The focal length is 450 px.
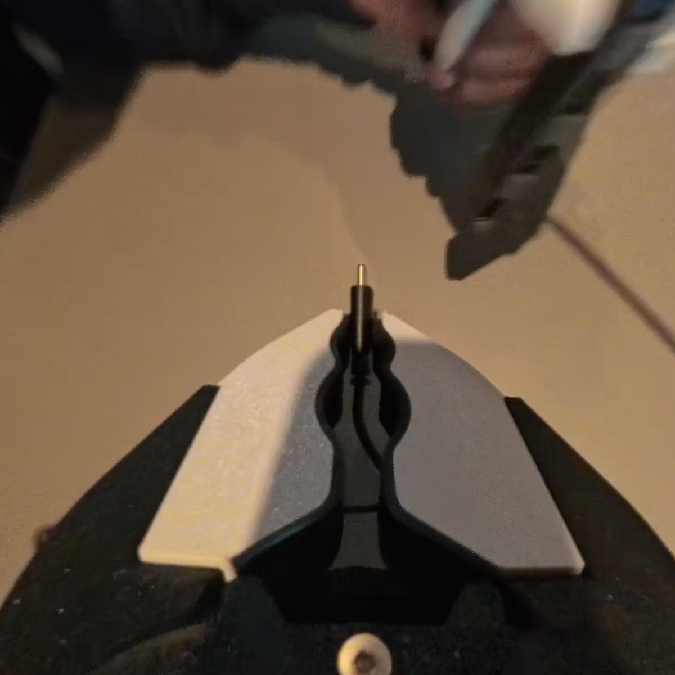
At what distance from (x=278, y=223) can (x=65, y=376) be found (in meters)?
0.130

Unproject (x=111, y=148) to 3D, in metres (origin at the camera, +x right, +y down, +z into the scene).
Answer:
(-0.131, -0.110, 0.275)

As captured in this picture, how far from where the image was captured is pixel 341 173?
0.782 feet

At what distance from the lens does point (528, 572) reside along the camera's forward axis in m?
0.062

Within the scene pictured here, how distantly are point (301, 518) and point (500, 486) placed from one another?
0.109 ft

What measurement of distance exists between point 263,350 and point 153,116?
0.234m

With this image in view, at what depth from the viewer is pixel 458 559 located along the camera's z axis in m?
0.064

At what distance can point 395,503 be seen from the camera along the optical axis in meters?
0.072

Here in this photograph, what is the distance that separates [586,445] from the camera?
0.173 metres

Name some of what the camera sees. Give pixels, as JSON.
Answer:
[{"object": "hub", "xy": [511, 208]}, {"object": "black USB cable plug", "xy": [360, 305]}]

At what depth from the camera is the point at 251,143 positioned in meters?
0.256

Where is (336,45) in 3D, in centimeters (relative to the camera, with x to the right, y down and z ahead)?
(0.0, -16.9, 26.9)

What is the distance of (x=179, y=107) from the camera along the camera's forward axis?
0.904 feet

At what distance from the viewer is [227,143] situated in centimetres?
26.0
